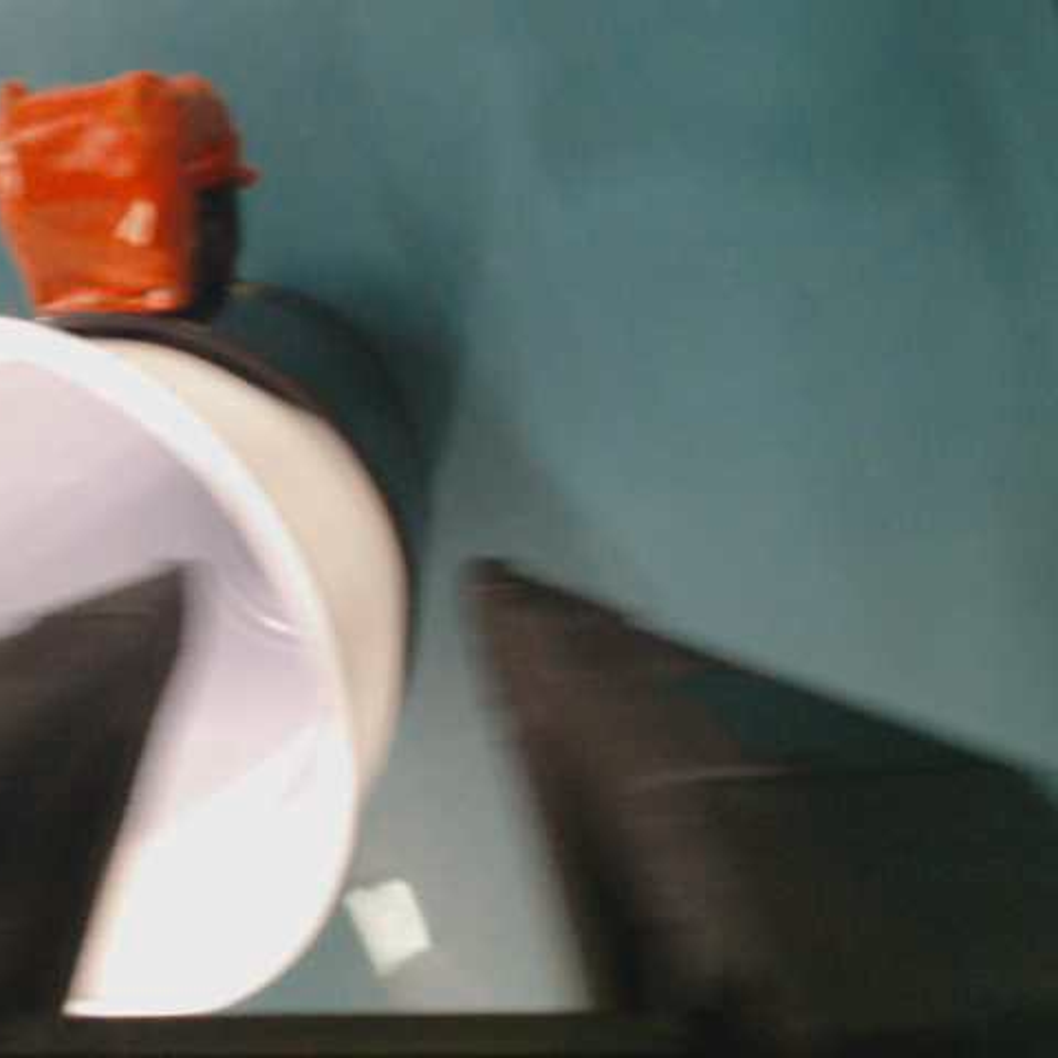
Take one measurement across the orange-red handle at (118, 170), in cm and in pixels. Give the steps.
Physical size ≈ 2.6 cm
Edges: (113, 314), (123, 74)
Size in pixels = sqrt((123 - 113)^2 + (314 - 74)^2) = 240 px
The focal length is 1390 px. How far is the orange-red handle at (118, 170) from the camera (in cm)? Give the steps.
Depth = focal length * physical size / size in pixels = 1390 * 2.6 / 240 = 15.1 cm
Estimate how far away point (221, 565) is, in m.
0.217
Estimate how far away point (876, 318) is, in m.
0.214
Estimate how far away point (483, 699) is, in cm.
23.9
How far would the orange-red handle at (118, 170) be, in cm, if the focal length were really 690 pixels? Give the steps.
Depth = focal length * physical size / size in pixels = 690 * 2.6 / 240 = 7.5 cm
